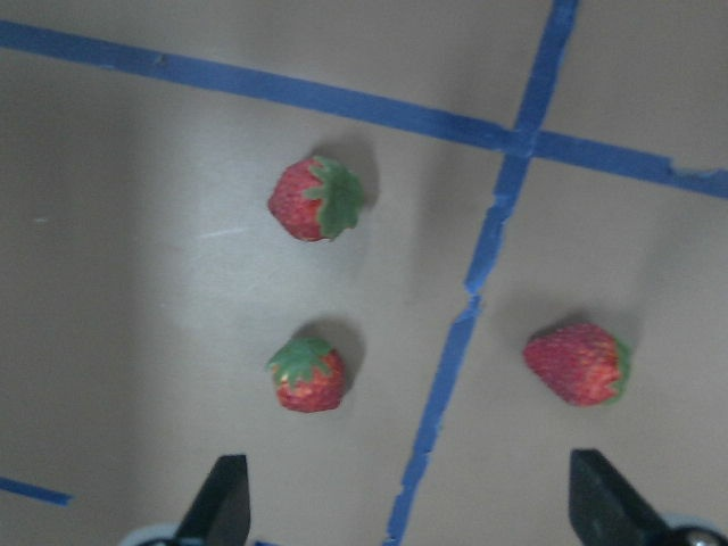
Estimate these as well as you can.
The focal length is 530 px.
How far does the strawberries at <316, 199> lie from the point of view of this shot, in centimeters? 17.9 centimeters.
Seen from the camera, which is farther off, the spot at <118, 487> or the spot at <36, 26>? The spot at <118, 487>.
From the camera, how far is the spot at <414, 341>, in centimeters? 22.9 centimeters.
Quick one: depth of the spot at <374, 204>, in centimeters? 20.8 centimeters.
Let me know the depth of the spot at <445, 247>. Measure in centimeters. 21.1 centimeters.
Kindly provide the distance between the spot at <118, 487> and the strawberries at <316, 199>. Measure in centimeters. 20.7 centimeters.
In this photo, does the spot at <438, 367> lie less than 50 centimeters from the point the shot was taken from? Yes.
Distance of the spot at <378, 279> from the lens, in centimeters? 22.0 centimeters.
